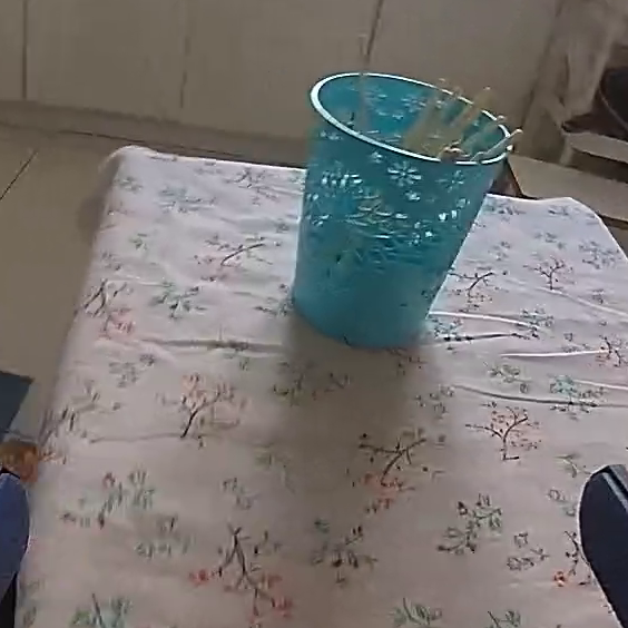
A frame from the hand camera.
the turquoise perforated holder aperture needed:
113 mm
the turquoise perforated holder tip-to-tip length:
197 mm
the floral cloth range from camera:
372 mm
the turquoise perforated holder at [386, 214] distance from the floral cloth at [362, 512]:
176 mm
